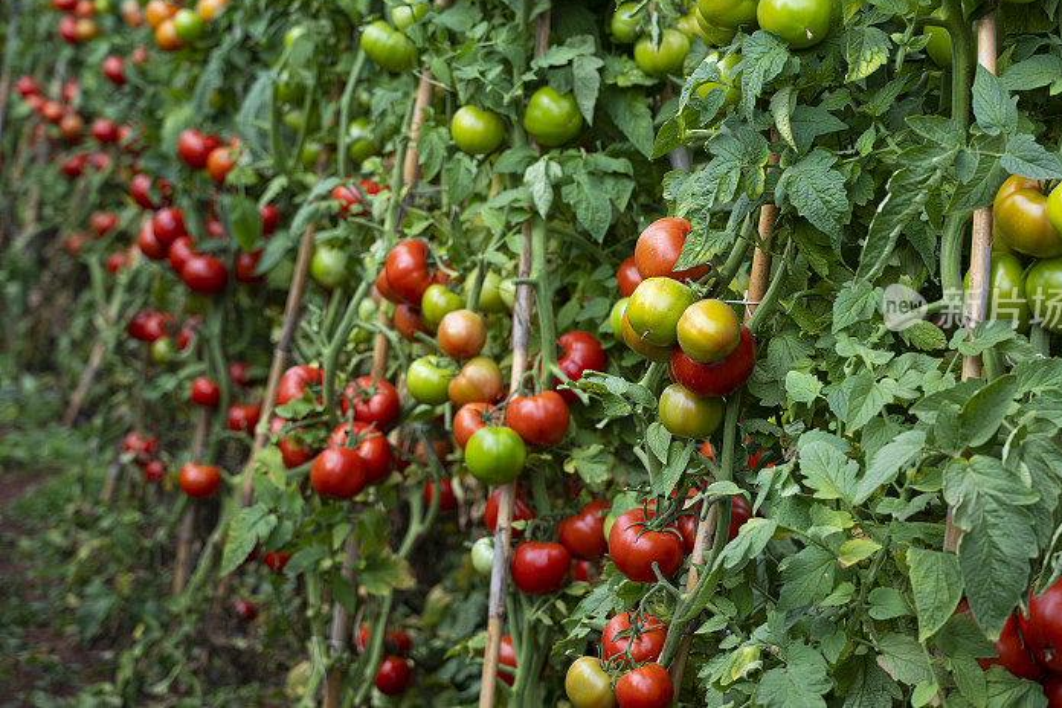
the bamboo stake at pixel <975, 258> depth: 41 inches
